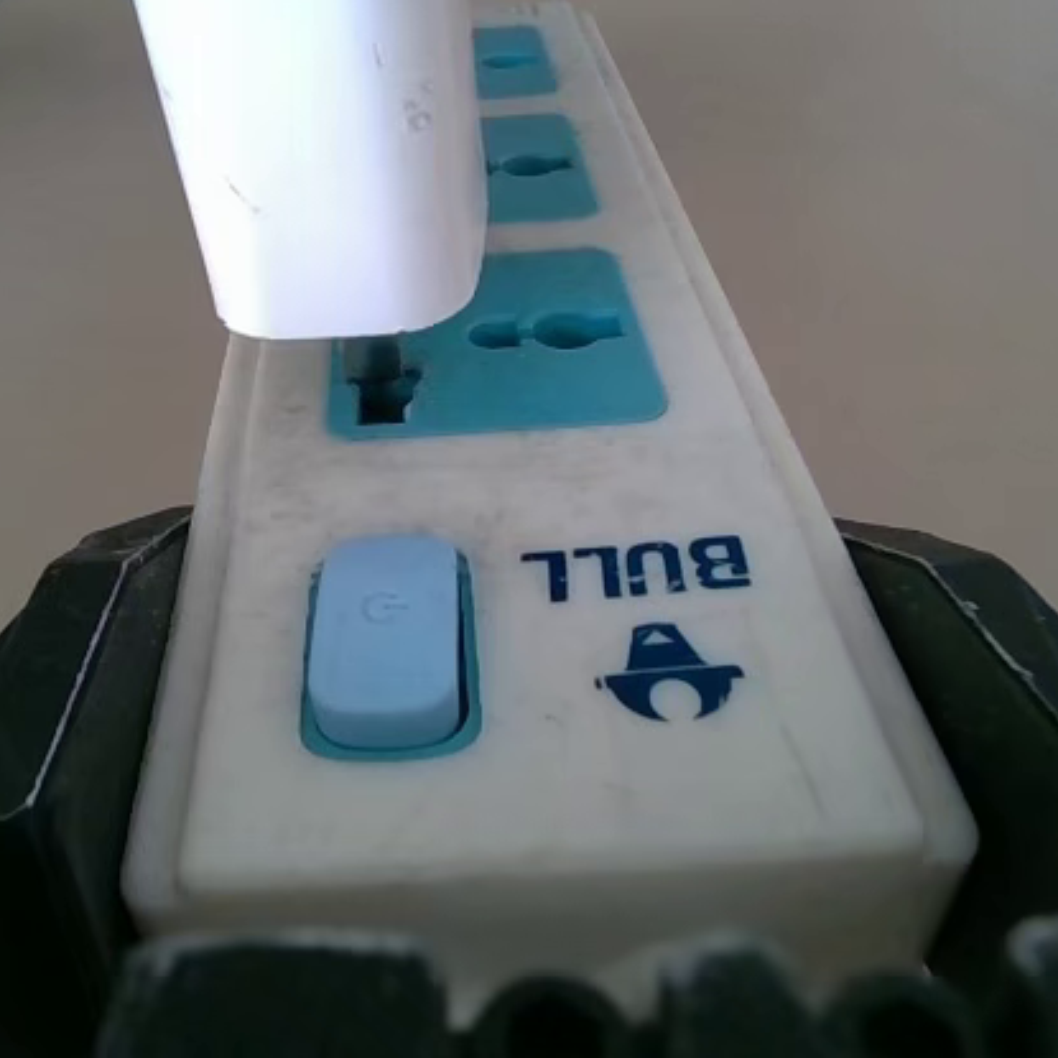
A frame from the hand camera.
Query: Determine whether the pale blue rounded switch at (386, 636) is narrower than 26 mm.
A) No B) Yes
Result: B
